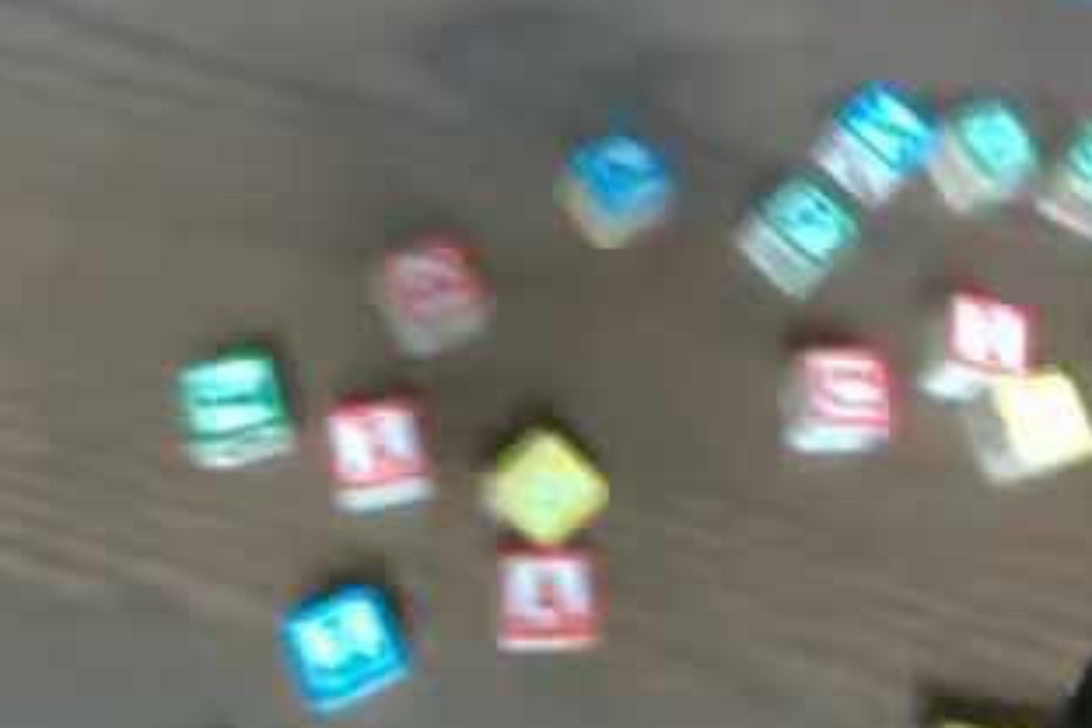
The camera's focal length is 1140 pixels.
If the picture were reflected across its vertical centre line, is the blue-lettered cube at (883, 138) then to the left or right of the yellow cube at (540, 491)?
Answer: left
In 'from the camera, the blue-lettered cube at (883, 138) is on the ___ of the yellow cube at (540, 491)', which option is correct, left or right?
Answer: right
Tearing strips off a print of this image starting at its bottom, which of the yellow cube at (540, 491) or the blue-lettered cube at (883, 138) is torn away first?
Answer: the yellow cube
